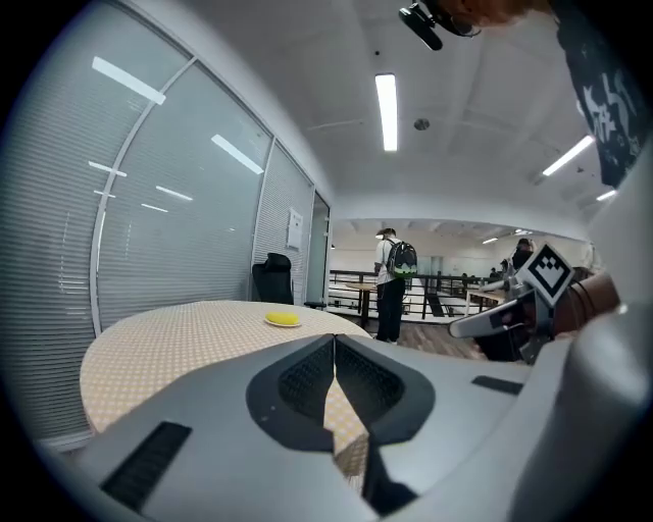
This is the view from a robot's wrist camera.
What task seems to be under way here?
Probably picking up the yellow object

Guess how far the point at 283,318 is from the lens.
62 cm.

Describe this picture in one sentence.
A gripper faces a round table holding a yellow item on a small plate, in an office-like room with glass partitions and people in the background.

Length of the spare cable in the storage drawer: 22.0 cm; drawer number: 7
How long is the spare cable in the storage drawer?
22.0 cm

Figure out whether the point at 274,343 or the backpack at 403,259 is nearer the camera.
the point at 274,343

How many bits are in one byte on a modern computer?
Eight bits

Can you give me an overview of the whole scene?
A wide-angle camera looks past gray and black gripper jaws toward a table with a checkered surface and a yellow object on a plate. Glass partitions with blinds run along the left, and a person wearing a backpack stands near a railing further back. Long ceiling lights brighten the white room, and part of another person and a device with a black-and-white square marker are at the right.

